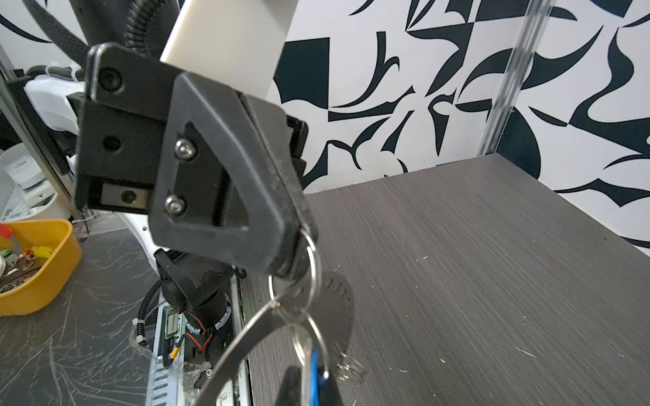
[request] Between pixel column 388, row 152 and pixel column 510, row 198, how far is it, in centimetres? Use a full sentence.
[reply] The distance of pixel column 510, row 198 from pixel column 388, row 152 is about 29.3 centimetres.
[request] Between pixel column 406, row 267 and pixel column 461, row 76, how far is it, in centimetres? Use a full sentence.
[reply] The distance of pixel column 461, row 76 from pixel column 406, row 267 is about 47.7 centimetres.
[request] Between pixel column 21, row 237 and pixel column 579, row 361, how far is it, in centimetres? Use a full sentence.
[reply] The distance of pixel column 579, row 361 from pixel column 21, row 237 is about 92.0 centimetres.
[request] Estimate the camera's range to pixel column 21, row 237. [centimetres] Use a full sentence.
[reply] The z-distance from the camera to pixel column 21, row 237 is 50.7 centimetres.
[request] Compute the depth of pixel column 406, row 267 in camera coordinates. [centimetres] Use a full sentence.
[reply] The distance between the lens and pixel column 406, row 267 is 52.8 centimetres.
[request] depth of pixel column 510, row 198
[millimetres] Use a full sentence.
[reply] From the lens, pixel column 510, row 198 is about 678 millimetres away.
